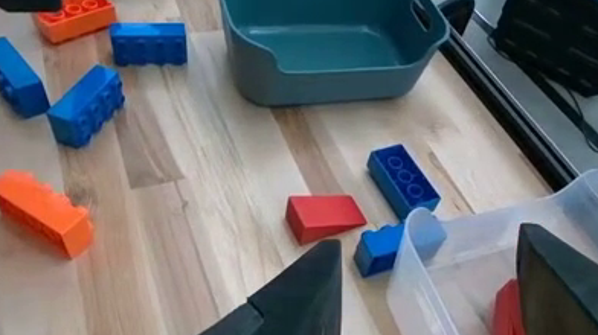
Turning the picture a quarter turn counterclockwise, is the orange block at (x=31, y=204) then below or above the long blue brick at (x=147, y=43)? below
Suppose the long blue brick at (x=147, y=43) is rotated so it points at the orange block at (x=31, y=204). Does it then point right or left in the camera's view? left
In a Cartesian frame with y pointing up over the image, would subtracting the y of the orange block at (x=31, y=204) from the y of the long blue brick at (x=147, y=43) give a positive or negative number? positive
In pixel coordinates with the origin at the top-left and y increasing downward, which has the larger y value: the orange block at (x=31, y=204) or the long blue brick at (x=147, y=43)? the orange block
